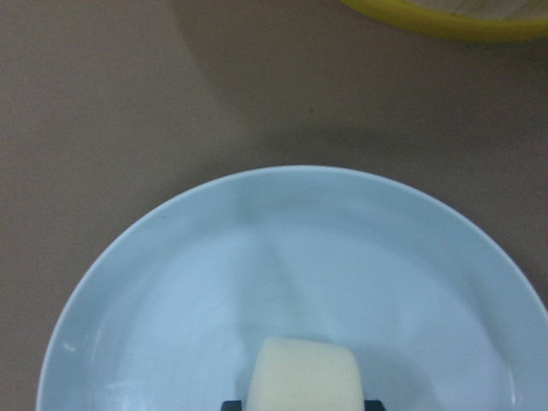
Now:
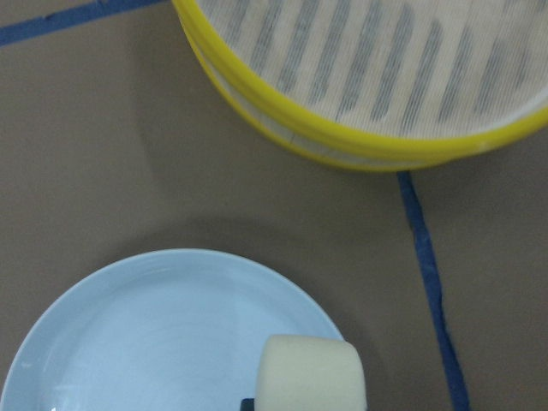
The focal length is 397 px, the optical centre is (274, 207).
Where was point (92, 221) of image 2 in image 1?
[132, 155]
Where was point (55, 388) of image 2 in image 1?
[109, 386]
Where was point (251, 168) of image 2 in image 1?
[341, 54]
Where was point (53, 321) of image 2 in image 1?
[95, 293]
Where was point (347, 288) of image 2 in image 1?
[497, 209]
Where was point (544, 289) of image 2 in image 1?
out of view
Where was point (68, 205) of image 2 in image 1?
[98, 138]
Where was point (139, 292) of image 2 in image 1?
[208, 243]
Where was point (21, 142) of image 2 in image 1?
[26, 60]
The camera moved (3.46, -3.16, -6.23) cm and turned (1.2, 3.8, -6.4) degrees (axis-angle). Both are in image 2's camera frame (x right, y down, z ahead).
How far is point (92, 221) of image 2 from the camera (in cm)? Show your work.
Match in image 1: (132, 155)
Lens distortion: small
Corrected for the turn = (132, 155) rotated by (-1.2, -3.8, 6.4) degrees = (109, 145)
Shift in y = 145 - 221 = -76 px
Pixels from centre = 145 - 207 = -62 px
Depth = (focal length × move down - pixels from centre × move ahead) / shift = (397 × (-3.16) - (-62) × (-6.23)) / (-76) = (-1254.52 - 386.26) / (-76) = -1640.78 / (-76) = 21.6 cm
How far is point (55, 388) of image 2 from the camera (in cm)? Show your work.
Match in image 1: (109, 386)
Lens distortion: small
Corrected for the turn = (109, 386) rotated by (-1.2, -3.8, 6.4) degrees = (55, 380)
Shift in y = 380 - 388 = -8 px, too small to triangulate
Estimated depth ≈ 21.0 cm
